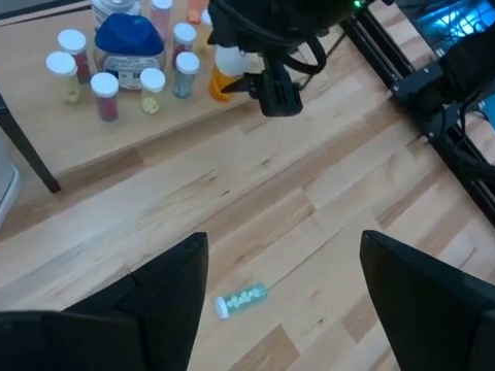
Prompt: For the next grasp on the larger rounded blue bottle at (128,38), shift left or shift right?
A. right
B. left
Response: B.

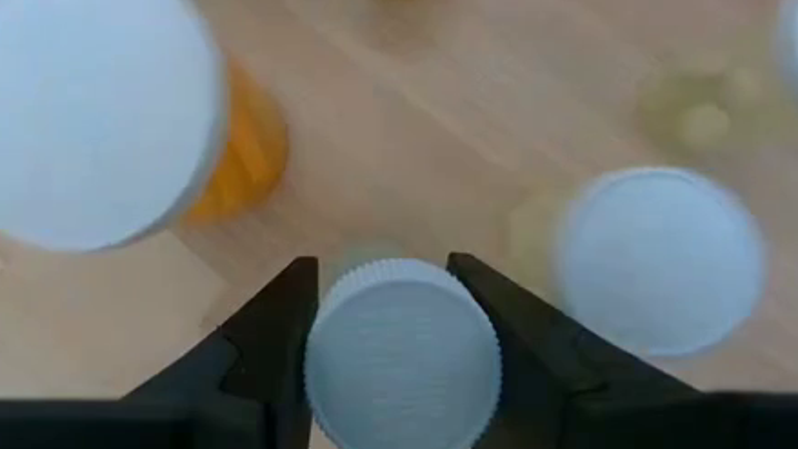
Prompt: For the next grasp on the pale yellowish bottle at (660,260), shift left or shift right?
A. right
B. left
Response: A.

